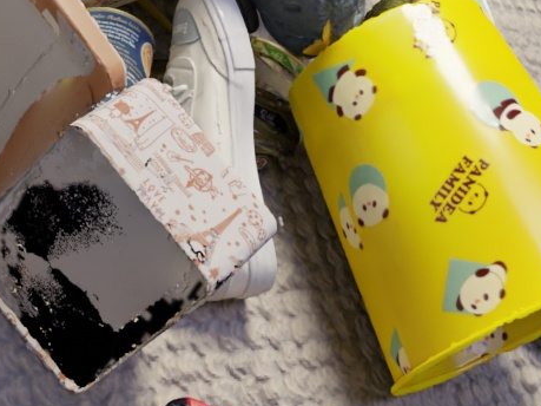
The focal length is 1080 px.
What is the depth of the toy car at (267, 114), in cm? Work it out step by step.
Edges: (156, 58), (282, 169)
Actual span: about 13.9 cm
Span in the image = sqrt((282 - 156)^2 + (169 - 58)^2) = 168 px
Distance = focal length * actual span / span in the image = 1080 * 13.9 / 168 = 89.4 cm
